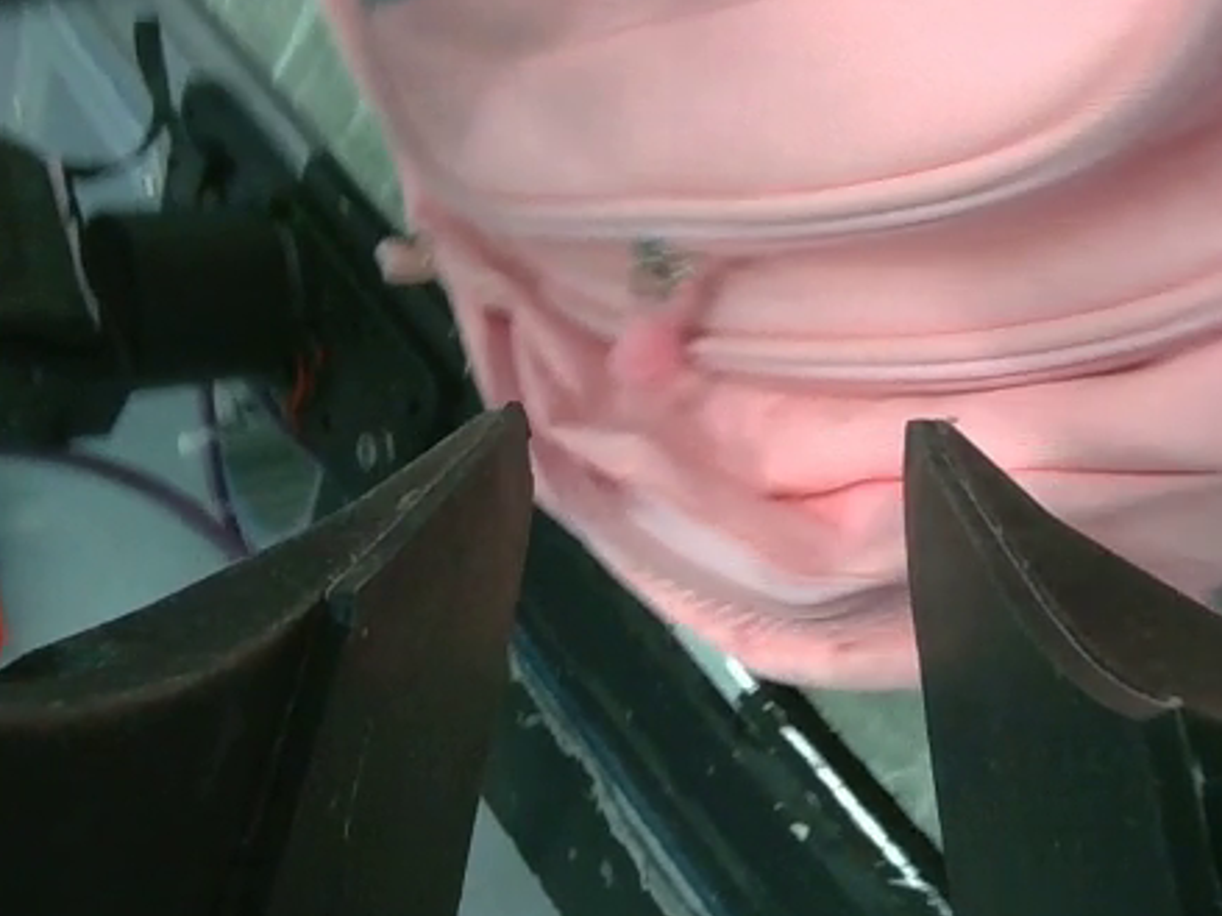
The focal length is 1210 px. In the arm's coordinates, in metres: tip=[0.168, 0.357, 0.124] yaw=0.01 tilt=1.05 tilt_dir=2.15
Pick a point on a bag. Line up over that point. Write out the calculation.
Bag: at (1125, 40)
Spot straight below the gripper: (961, 390)
Error right in the image ≈ 0.039 m
Error up in the image ≈ 0.048 m
Image right, in the arm's axes = (cos(yaw), sin(yaw)) = (cos(0.01), sin(0.01)) = (1.000, 0.010)
Image up, in the arm's axes = (-sin(yaw), cos(yaw)) = (-0.010, 1.000)
Move = error right · image right + error up · image up = 0.039 · (1.000, 0.010) + 0.048 · (-0.010, 1.000) = (0.039, 0.048) m
New position = tip + move = (0.168, 0.357) + (0.039, 0.048) = (0.207, 0.405) m
Distance to move = √(0.039² + 0.048²) = 0.062 m
Lined up before moving (within 0.02 m)? 0.062 ≥ 0.02, so no
